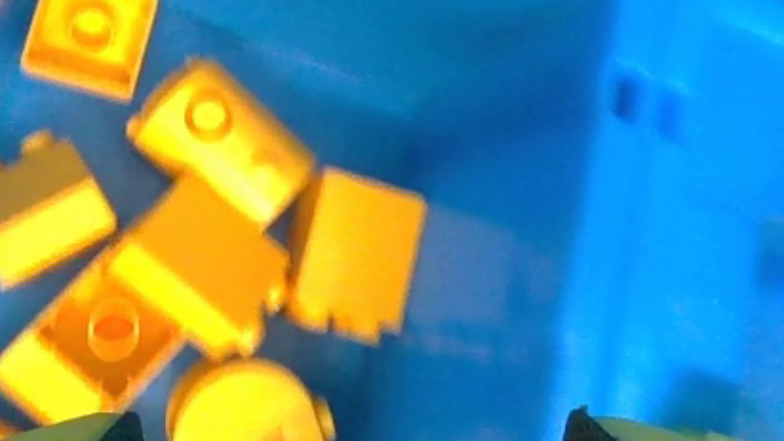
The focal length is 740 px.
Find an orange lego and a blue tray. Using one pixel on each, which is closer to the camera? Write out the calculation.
Orange lego: pixel (92, 21), depth ≈ 21.7 cm
Blue tray: pixel (634, 120), depth ≈ 15.1 cm
Compare the depths: 15.1 < 21.7
Closer: blue tray
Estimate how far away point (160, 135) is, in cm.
20.5
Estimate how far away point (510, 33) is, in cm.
18.6
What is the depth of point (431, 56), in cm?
21.0
